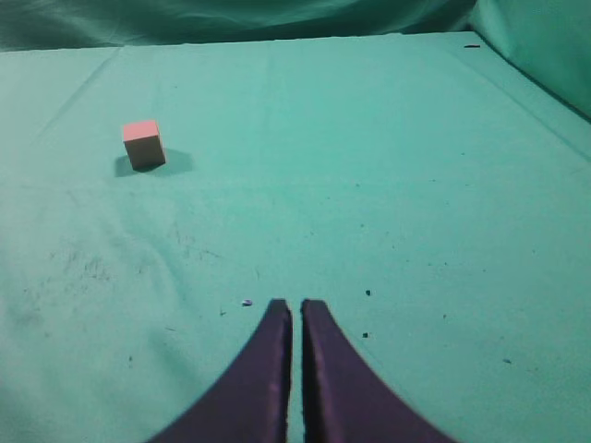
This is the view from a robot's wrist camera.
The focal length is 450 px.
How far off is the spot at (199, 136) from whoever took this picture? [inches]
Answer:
It's roughly 18 inches from the lens.
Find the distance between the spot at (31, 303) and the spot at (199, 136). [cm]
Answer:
That's roughly 22 centimetres.
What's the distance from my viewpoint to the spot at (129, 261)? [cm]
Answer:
32 centimetres.
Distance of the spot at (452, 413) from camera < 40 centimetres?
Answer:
yes
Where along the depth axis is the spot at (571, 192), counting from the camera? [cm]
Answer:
Close to 36 centimetres.
